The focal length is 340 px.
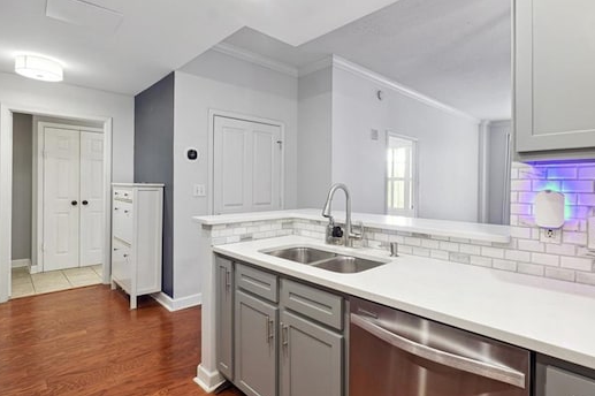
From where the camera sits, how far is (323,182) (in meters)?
4.04

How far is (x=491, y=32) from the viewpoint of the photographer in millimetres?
3183

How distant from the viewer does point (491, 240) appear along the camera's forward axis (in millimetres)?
1479

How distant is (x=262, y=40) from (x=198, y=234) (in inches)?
84.3

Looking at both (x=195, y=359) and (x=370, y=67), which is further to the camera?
(x=370, y=67)

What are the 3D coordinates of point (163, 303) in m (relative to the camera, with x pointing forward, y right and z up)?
(3.76, -1.41, -1.13)

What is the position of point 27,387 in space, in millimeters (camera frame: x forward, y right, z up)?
(2263, -1675, -1185)

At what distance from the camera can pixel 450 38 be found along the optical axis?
131 inches

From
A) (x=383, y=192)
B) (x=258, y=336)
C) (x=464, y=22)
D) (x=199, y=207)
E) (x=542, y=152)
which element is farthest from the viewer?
(x=383, y=192)

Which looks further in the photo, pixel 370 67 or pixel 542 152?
pixel 370 67

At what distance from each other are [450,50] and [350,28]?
47.7 inches

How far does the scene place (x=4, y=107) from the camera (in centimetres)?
388

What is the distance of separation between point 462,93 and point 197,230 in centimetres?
445

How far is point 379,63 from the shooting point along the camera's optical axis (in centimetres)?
410

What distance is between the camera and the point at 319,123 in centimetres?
416

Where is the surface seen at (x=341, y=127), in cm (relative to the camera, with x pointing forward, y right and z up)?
(406, 53, 83)

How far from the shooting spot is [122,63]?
3.46 m

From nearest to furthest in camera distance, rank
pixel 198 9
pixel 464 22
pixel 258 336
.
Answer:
pixel 258 336
pixel 198 9
pixel 464 22

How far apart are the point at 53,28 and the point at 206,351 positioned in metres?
2.63

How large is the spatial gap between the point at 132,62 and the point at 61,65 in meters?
0.74

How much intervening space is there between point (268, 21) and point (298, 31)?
254 millimetres

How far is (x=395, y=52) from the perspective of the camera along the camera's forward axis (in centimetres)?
374

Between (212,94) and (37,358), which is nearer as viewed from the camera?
(37,358)
